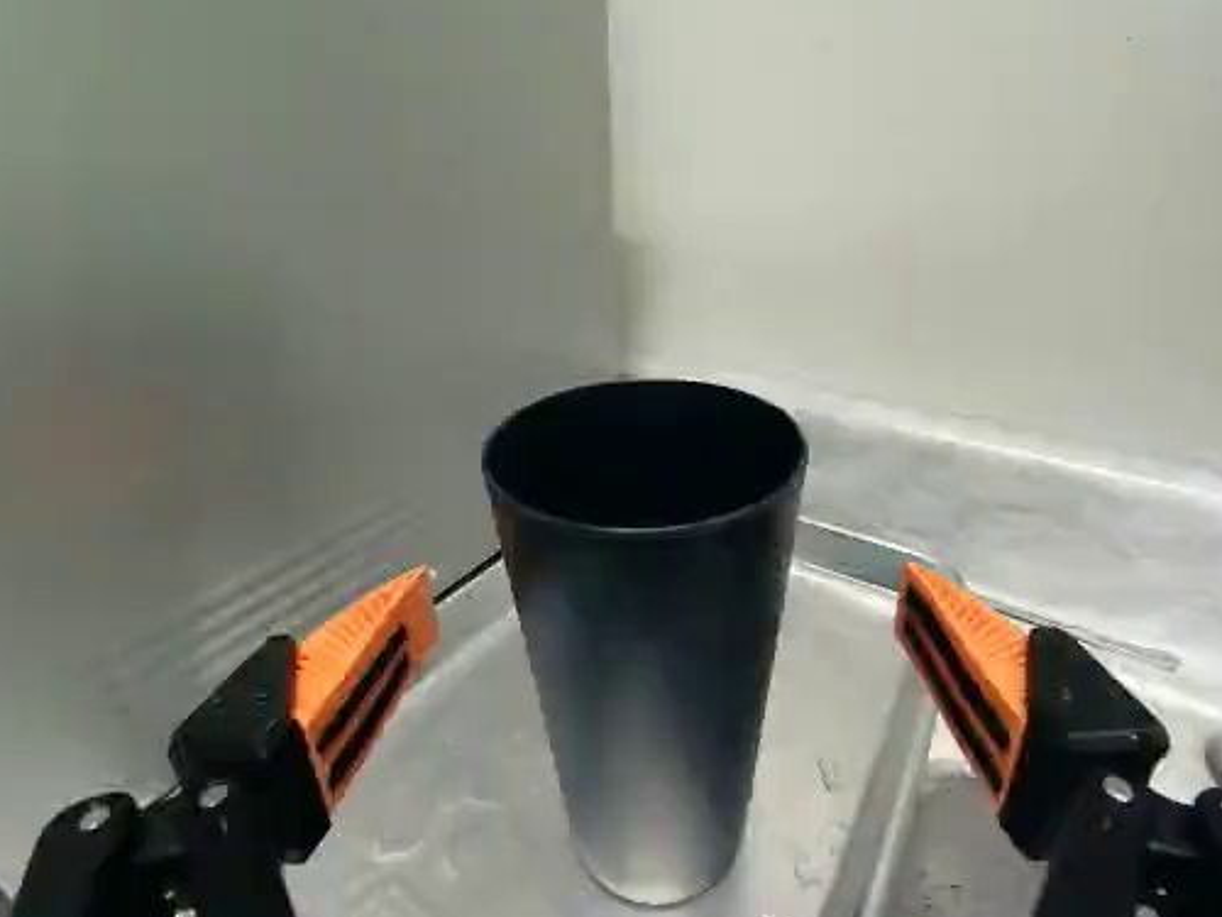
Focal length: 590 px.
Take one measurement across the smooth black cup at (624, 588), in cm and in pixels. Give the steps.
Physical size ≈ 17.4 cm
Edges: (583, 866), (655, 382)
Apparent size = √((655 − 583)² + (866 − 382)²) = 489 px
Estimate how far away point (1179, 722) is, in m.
0.271
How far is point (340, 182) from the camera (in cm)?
21.2
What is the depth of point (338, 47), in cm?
20.0
